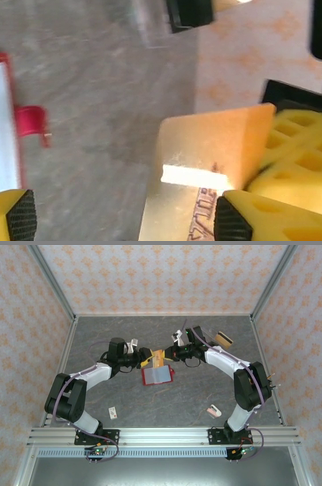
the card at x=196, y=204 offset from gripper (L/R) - 2 cm right.
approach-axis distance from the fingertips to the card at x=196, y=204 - 1 cm.
